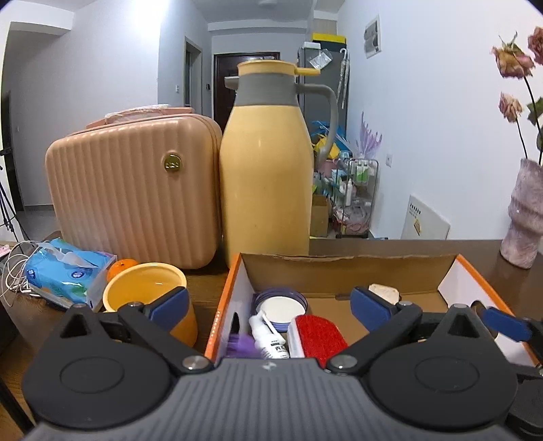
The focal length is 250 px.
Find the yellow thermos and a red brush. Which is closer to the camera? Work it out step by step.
Yellow thermos: at (268, 176), depth ≈ 32.3 cm
Red brush: at (319, 334), depth ≈ 22.5 cm
Depths: 22.5 < 32.3
Closer to the camera: red brush
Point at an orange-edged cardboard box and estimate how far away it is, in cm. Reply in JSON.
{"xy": [346, 271], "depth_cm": 32.3}
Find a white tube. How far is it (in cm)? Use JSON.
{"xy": [268, 339], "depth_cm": 24.2}
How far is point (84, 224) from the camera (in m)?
0.336
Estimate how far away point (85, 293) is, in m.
0.254
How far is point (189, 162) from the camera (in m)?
0.306
